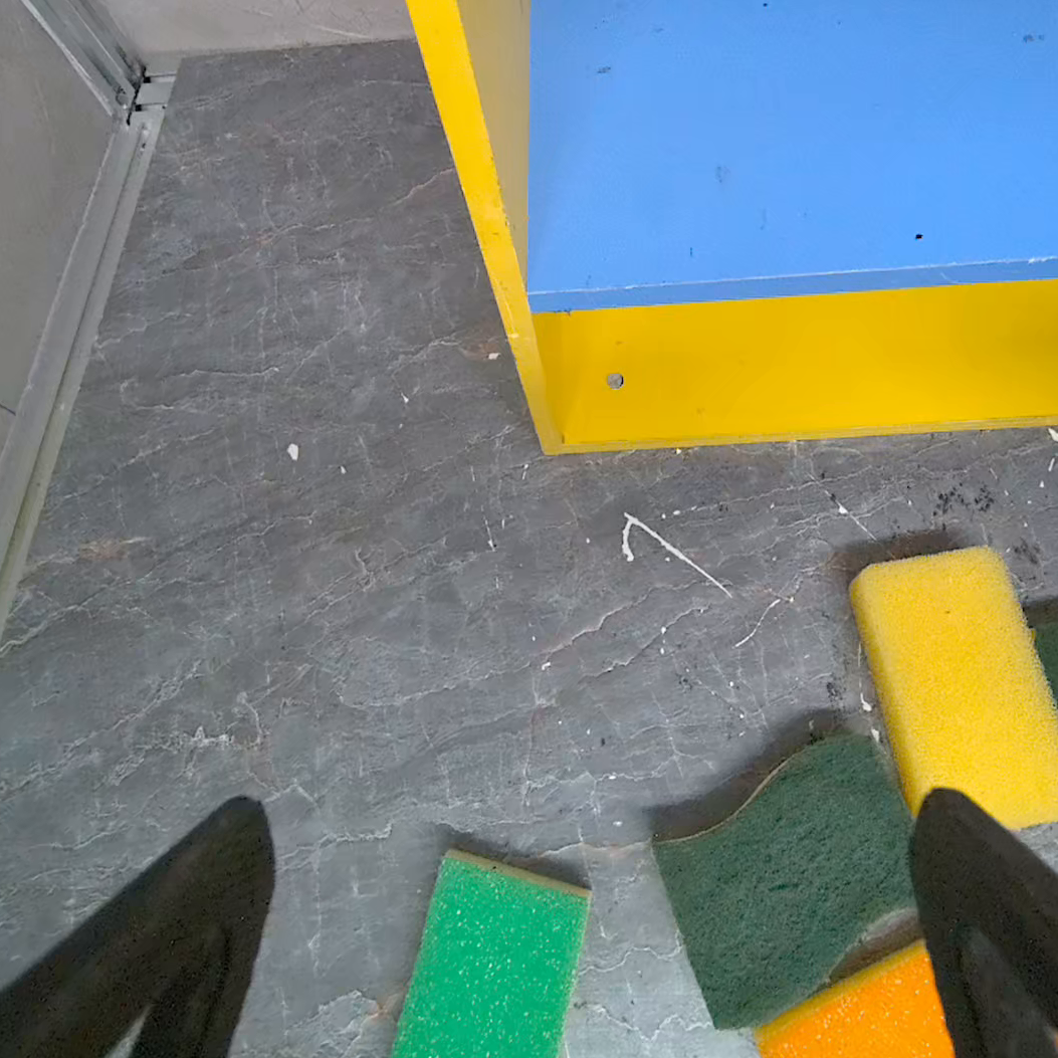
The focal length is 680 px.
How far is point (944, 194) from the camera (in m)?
0.26
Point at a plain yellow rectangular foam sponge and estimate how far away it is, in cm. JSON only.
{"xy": [972, 720], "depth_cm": 30.1}
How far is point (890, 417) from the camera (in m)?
0.38
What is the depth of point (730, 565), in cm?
35.9
